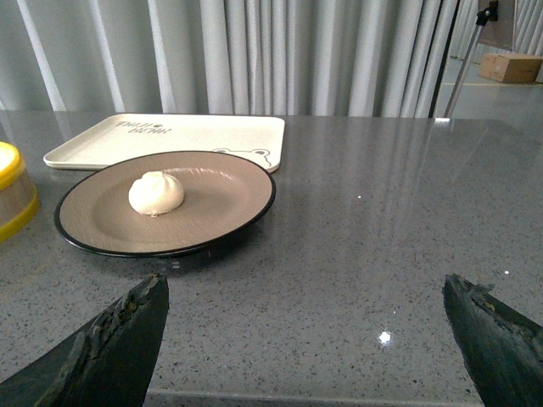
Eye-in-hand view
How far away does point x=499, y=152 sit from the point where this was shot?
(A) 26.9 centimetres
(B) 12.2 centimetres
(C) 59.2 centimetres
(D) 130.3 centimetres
(C) 59.2 centimetres
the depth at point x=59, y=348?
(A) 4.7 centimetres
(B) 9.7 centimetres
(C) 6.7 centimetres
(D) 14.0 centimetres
(C) 6.7 centimetres
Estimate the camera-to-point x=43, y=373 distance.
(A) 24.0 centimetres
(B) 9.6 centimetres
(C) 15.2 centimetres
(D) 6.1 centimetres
(D) 6.1 centimetres
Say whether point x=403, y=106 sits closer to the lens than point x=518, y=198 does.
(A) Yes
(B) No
(B) No
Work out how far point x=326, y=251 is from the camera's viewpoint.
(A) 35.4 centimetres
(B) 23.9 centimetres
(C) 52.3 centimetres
(A) 35.4 centimetres
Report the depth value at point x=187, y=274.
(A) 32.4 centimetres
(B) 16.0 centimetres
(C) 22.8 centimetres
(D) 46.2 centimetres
(A) 32.4 centimetres
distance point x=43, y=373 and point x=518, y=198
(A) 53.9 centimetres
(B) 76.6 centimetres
(A) 53.9 centimetres
